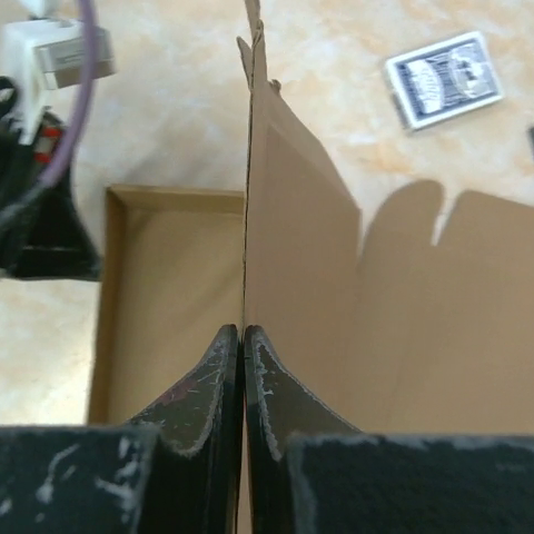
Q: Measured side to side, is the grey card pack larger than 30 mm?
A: Yep.
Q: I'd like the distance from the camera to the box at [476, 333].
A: Its depth is about 419 mm.
